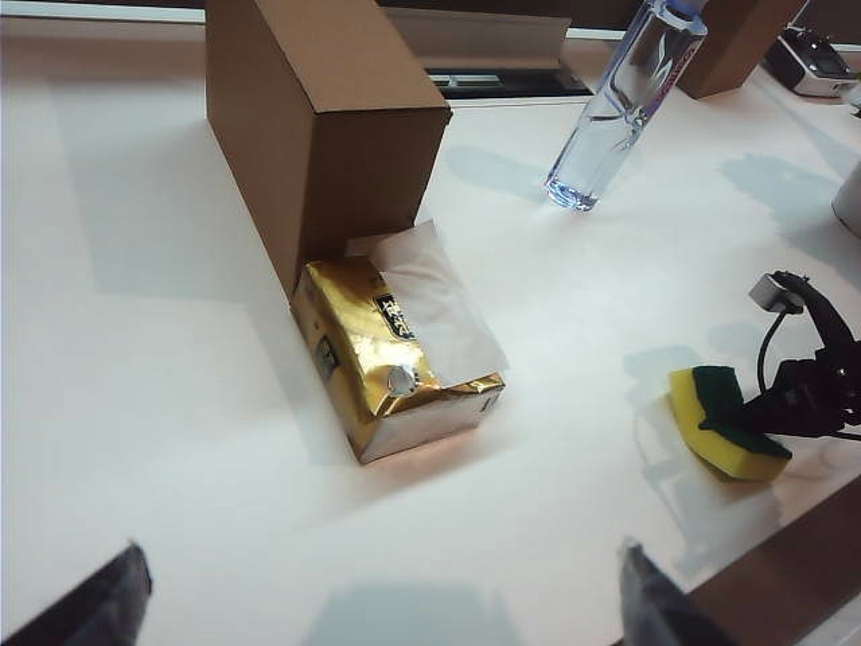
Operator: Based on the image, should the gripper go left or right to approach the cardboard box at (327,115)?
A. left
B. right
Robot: A
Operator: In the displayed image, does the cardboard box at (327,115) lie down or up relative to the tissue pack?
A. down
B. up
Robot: B
